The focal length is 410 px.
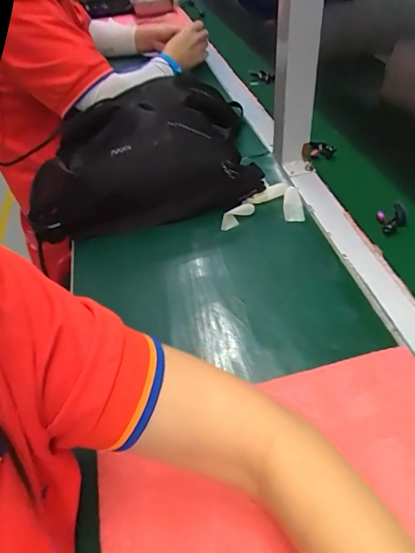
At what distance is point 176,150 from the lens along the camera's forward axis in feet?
1.737

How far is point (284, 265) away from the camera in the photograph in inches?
18.55

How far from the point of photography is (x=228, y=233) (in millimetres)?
516

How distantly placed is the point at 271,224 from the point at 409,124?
636 mm

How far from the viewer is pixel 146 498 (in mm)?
289

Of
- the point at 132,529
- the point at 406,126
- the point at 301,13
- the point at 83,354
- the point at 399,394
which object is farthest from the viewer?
the point at 406,126

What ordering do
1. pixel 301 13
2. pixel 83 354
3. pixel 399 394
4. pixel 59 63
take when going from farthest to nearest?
pixel 59 63 → pixel 301 13 → pixel 399 394 → pixel 83 354

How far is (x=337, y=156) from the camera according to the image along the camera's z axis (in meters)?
0.637

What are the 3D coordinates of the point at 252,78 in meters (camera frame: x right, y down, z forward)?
(0.100, -0.436, 0.907)

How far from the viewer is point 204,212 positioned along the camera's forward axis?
20.57 inches

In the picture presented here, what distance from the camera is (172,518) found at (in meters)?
0.279

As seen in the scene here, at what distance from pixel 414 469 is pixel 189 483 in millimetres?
157

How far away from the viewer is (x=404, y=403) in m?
0.325

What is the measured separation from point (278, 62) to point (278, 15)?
0.188 feet

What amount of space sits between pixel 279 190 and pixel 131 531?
42.1 cm

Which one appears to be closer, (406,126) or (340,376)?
(340,376)

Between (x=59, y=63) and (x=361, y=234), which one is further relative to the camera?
(x=59, y=63)

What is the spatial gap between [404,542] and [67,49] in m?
0.753

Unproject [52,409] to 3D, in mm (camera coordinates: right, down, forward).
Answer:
(-77, 66, 204)

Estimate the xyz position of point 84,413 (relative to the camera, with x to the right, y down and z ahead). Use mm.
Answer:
(-62, 68, 206)

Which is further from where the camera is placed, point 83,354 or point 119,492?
point 119,492

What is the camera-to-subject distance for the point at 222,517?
275 mm

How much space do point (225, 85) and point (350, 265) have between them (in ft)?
2.043
